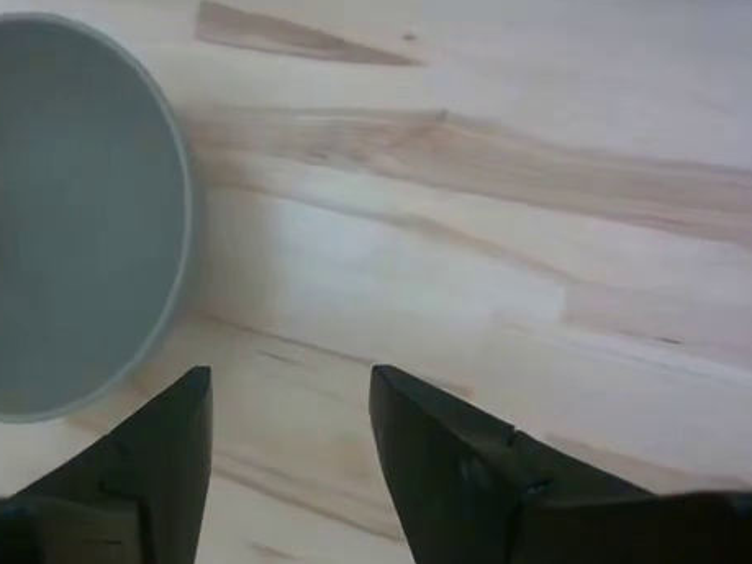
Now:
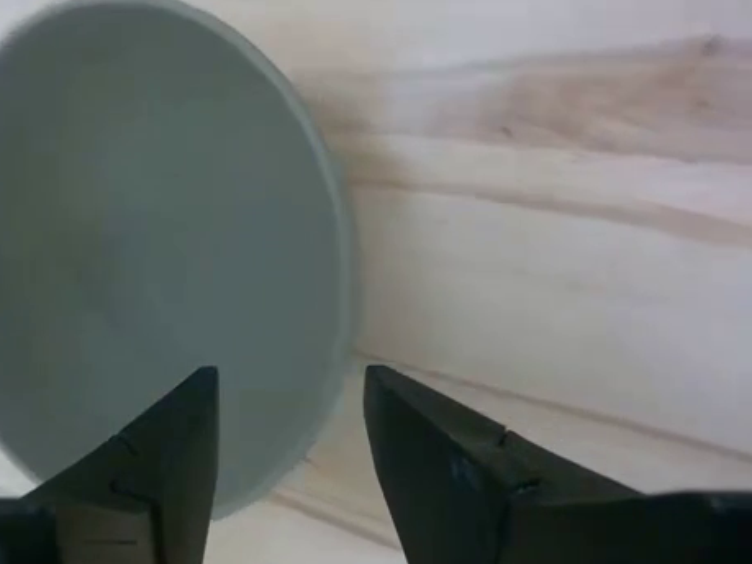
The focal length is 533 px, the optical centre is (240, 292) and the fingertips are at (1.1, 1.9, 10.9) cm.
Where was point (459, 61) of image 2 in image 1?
[295, 104]
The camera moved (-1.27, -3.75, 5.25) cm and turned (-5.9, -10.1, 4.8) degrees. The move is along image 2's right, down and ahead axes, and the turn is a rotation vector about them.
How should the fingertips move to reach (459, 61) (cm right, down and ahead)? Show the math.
In image 1: (295, 104)
Lens distortion: small
Corrected for the turn = (295, 104) rotated by (5.9, 10.1, -4.8) degrees = (378, 24)
Parallax in x = 378 - 459 = -81 px
Pixels from centre = 378 - 240 = 138 px
Depth = (focal length * move right - pixels from centre * move ahead) / parallax = (533 * (-1.27) - 138 * 5.25) / (-81) = (-676.91 - 724.5) / (-81) = -1401.41 / (-81) = 17.3 cm
Right of the camera = (x - centre x) * depth / focal length = (459 - 240) * 17.3 / 533 = 7.1 cm
Down from the camera = (y - centre y) * depth / focal length = (61 - 292) * 17.3 / 533 = -7.5 cm
Offset = (right, down, depth) - fingertips = (7.1, -7.5, 17.3) - (1.1, 1.9, 10.9) = (6.0, -9.4, 6.4) cm
Would closing now pinch that exact spot? no
